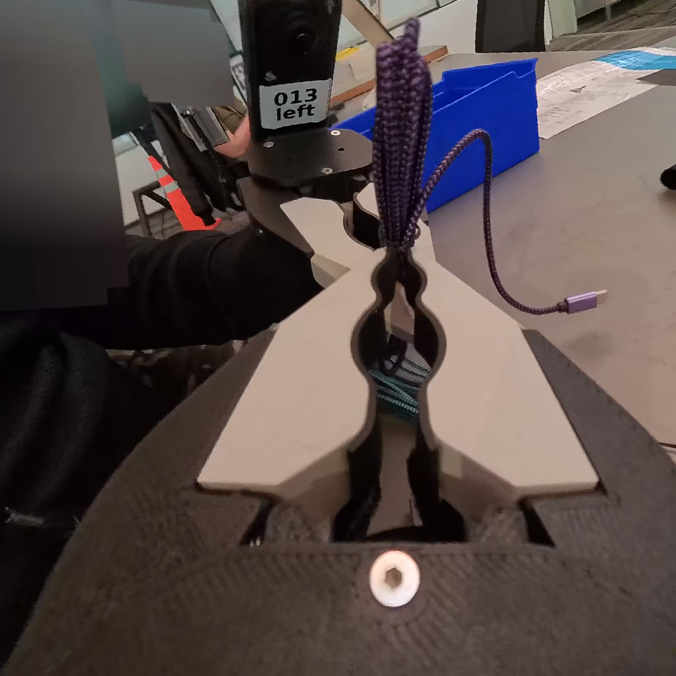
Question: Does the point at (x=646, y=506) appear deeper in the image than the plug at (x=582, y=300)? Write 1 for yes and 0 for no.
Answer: 0

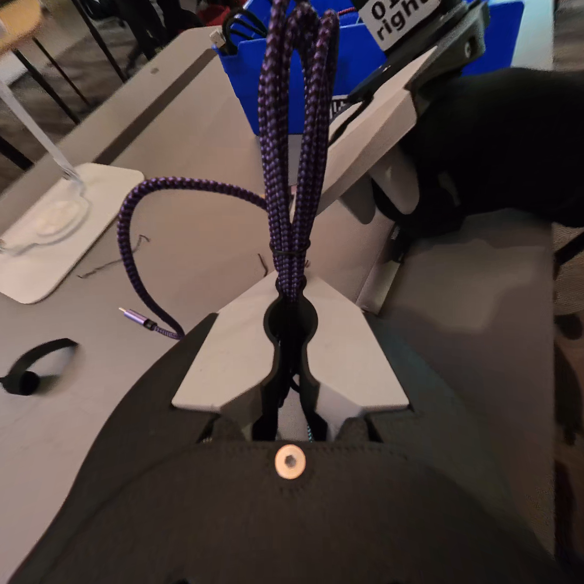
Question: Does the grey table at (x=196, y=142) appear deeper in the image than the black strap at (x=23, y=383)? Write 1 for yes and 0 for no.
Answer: 1

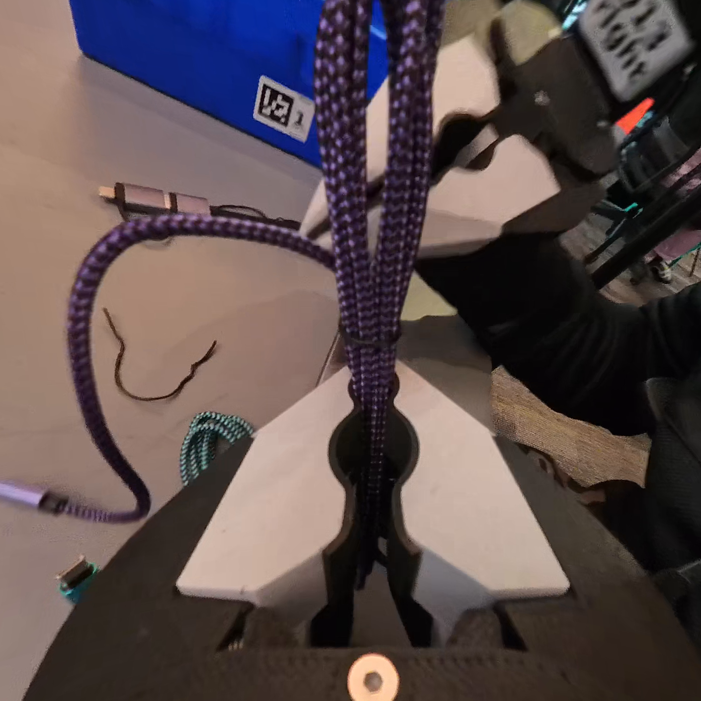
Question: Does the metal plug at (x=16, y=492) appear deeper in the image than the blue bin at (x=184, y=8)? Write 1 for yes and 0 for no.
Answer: 0

